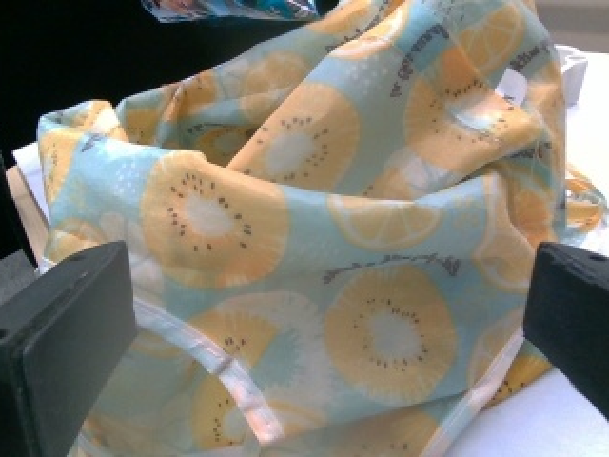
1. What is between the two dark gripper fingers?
The fruit-patterned fabric item
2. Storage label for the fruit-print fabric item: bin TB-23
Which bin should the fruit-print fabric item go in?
Bin TB-23
3. camera to the cloth bag at (316, 248) distance pls
Measure in inches.
4.9 inches.
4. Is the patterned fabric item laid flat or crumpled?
Crumpled and bunched up
5. I'd like the distance from the camera to the spot at pixel (457, 357). Measure in inches.
5.8 inches.
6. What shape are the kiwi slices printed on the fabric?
The printed kiwi slices are roughly round.
